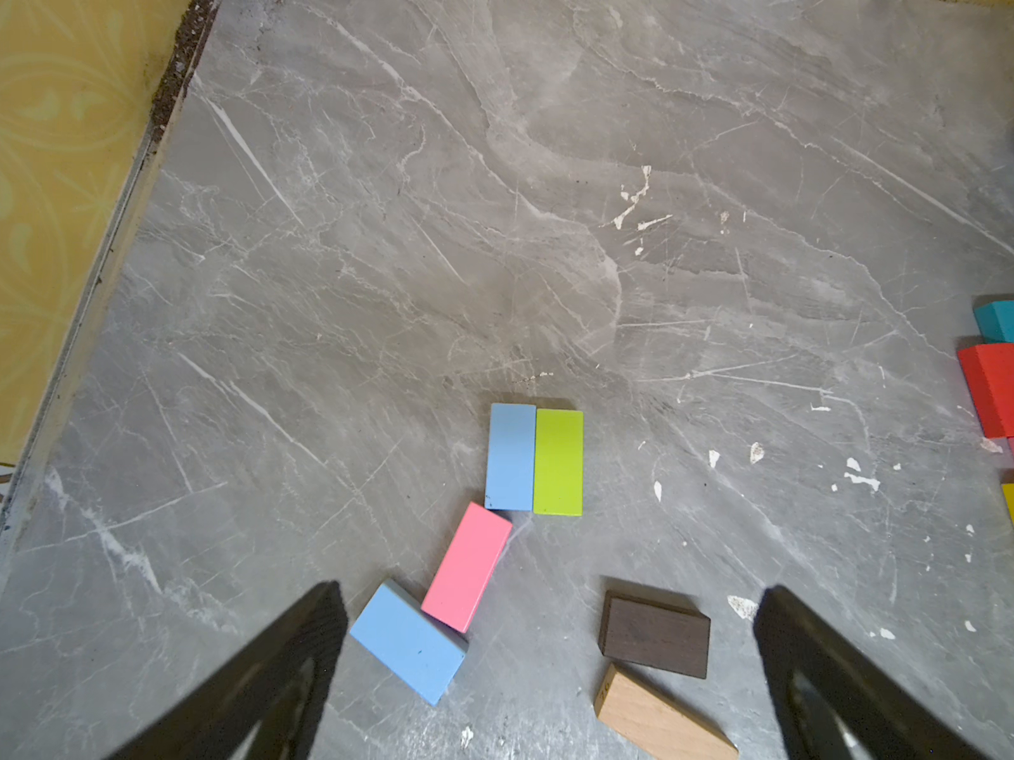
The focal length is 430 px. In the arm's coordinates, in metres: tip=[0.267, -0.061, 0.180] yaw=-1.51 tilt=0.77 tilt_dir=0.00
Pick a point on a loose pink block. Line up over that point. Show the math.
Loose pink block: at (466, 565)
Spot straight below the gripper: (525, 544)
Offset right in the image ≈ -0.034 m
Offset up in the image ≈ -0.009 m
Image right, in the arm's axes = (cos(yaw), sin(yaw)) = (cos(-1.51), sin(-1.51)) = (0.061, -0.998)
Image up, in the arm's axes = (-sin(yaw), cos(yaw)) = (0.998, 0.061)
Move = offset right × image right + offset up × image up = -0.034 × (0.061, -0.998) + (-0.009) × (0.998, 0.061) = (-0.011, 0.033) m
Target = tip + move = (0.267, -0.061) + (-0.011, 0.033) = (0.256, -0.028) m
Length of the move = √((-0.011)² + 0.033²) = 0.035 m
Lined up to begin with (within 0.02 m)? 0.035 ≥ 0.02, so no
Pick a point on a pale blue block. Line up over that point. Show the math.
Pale blue block: at (509, 458)
Spot straight below the gripper: (525, 544)
Offset right in the image ≈ -0.011 m
Offset up in the image ≈ 0.048 m
Image right, in the arm's axes = (cos(yaw), sin(yaw)) = (cos(-1.51), sin(-1.51)) = (0.061, -0.998)
Image up, in the arm's axes = (-sin(yaw), cos(yaw)) = (0.998, 0.061)
Move = offset right × image right + offset up × image up = -0.011 × (0.061, -0.998) + 0.048 × (0.998, 0.061) = (0.047, 0.014) m
Target = tip + move = (0.267, -0.061) + (0.047, 0.014) = (0.314, -0.047) m
Length of the move = √(0.047² + 0.014²) = 0.049 m
Lined up to begin with (within 0.02 m)? 0.049 ≥ 0.02, so no
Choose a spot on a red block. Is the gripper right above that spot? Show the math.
Red block: at (1000, 388)
Spot straight below the gripper: (525, 544)
Offset right in the image ≈ 0.325 m
Offset up in the image ≈ 0.093 m
Image right, in the arm's axes = (cos(yaw), sin(yaw)) = (cos(-1.51), sin(-1.51)) = (0.061, -0.998)
Image up, in the arm's axes = (-sin(yaw), cos(yaw)) = (0.998, 0.061)
Move = offset right × image right + offset up × image up = 0.325 × (0.061, -0.998) + 0.093 × (0.998, 0.061) = (0.113, -0.319) m
Target = tip + move = (0.267, -0.061) + (0.113, -0.319) = (0.380, -0.380) m
Length of the move = √(0.113² + (-0.319)²) = 0.338 m
Lined up (within 0.02 m)? 0.338 ≥ 0.02, so no
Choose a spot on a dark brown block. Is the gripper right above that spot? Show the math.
Dark brown block: at (654, 635)
Spot straight below the gripper: (525, 544)
Offset right in the image ≈ 0.073 m
Offset up in the image ≈ -0.045 m
Image right, in the arm's axes = (cos(yaw), sin(yaw)) = (cos(-1.51), sin(-1.51)) = (0.061, -0.998)
Image up, in the arm's axes = (-sin(yaw), cos(yaw)) = (0.998, 0.061)
Move = offset right × image right + offset up × image up = 0.073 × (0.061, -0.998) + (-0.045) × (0.998, 0.061) = (-0.040, -0.076) m
Target = tip + move = (0.267, -0.061) + (-0.040, -0.076) = (0.227, -0.137) m
Length of the move = √((-0.040)² + (-0.076)²) = 0.086 m
Lined up (within 0.02 m)? 0.086 ≥ 0.02, so no
